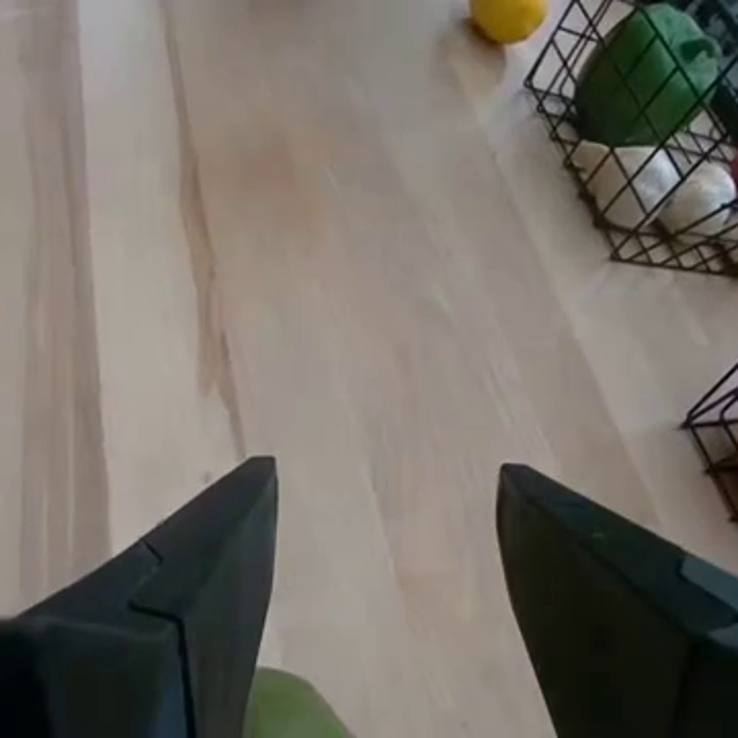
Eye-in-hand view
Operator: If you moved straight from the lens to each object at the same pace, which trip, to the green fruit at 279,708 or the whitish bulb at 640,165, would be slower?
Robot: the whitish bulb
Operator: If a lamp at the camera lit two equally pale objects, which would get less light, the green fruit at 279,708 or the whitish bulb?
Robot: the whitish bulb
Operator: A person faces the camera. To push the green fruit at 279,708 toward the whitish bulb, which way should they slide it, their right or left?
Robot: left
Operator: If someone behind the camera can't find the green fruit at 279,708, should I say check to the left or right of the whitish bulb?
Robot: left
